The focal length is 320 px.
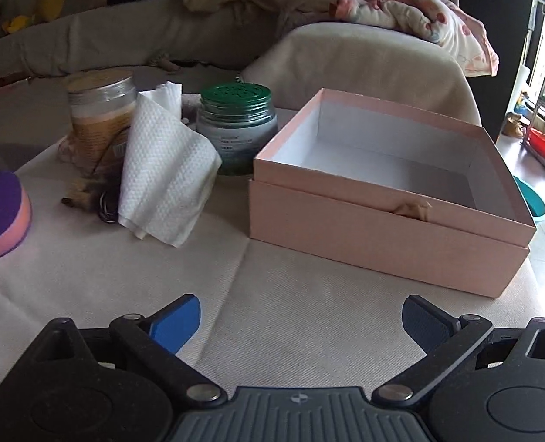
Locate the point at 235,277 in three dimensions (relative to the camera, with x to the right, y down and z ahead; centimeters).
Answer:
(-2.5, 3.8, 21.7)

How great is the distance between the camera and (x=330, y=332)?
0.185m

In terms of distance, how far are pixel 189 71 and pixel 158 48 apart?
0.795ft

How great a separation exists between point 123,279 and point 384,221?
0.593 feet

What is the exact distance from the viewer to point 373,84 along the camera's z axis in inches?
15.57

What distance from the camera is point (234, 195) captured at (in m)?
0.288

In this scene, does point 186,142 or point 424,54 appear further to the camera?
point 424,54

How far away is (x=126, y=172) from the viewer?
24.3 cm

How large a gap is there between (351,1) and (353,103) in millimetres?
297

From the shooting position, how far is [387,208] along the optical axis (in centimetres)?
19.2

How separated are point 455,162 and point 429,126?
0.054 m

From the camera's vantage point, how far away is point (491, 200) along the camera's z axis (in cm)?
24.7

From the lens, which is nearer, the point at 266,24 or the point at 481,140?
the point at 481,140

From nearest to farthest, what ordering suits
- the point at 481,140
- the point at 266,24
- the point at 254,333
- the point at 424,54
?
the point at 254,333
the point at 481,140
the point at 424,54
the point at 266,24

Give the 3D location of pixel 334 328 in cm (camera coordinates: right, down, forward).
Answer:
(3.7, 6.5, 18.7)

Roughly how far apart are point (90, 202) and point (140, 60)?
1050 millimetres

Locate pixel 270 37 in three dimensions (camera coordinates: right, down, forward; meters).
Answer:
(-0.017, -0.580, 0.912)

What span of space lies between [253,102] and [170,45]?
0.974 metres

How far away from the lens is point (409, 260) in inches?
8.12

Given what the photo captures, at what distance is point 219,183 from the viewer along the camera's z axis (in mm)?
301

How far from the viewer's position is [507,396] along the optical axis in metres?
0.044

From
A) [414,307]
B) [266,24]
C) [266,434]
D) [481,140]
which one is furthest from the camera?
[266,24]

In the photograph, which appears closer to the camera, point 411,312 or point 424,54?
point 411,312
